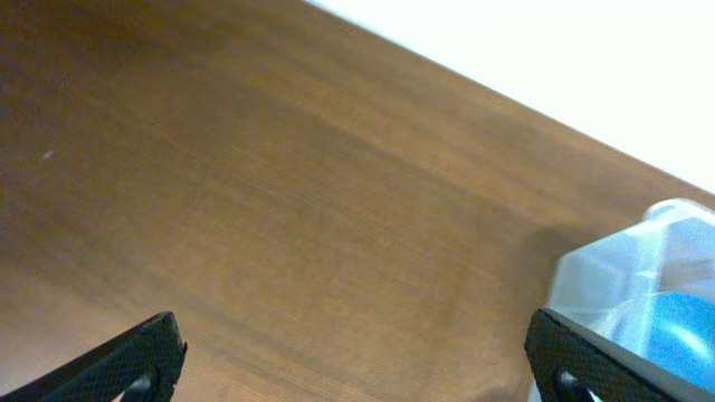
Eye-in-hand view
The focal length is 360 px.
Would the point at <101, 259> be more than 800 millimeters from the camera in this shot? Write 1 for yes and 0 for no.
0

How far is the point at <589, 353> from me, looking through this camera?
7 centimeters

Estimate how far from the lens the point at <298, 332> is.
35 centimeters

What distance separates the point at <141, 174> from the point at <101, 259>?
9 centimeters

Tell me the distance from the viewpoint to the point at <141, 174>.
38 centimeters

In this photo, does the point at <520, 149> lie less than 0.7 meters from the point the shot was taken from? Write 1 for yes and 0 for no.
1

